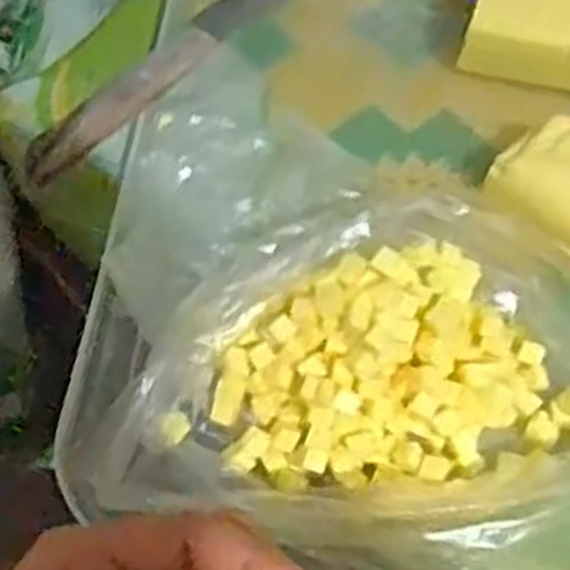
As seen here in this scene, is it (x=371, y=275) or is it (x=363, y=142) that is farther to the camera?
(x=363, y=142)

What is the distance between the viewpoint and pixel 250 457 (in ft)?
1.20

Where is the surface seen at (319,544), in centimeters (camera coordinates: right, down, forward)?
(1.2, 9.0, 34.5)

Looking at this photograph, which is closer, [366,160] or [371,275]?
[371,275]

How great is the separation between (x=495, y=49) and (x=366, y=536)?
0.748 ft

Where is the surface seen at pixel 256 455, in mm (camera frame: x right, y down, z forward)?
(-11, 64, 367)

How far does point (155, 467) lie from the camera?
14.18 inches

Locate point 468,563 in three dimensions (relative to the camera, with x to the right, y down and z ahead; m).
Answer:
(0.063, 0.096, 0.346)

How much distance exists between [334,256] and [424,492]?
0.09 m

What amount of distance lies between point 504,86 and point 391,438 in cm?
19.0

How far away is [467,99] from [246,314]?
0.596 ft

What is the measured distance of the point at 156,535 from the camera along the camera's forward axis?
0.27 meters

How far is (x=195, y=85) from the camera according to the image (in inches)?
17.94

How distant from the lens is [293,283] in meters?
0.36

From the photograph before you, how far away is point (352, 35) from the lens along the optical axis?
0.49m

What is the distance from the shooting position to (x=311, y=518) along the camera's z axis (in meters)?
0.35

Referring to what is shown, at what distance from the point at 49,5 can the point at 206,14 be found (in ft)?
0.25

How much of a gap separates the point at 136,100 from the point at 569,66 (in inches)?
7.44

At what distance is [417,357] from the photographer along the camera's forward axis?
14.82 inches

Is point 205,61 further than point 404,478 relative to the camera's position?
Yes

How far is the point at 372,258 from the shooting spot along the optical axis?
0.36m
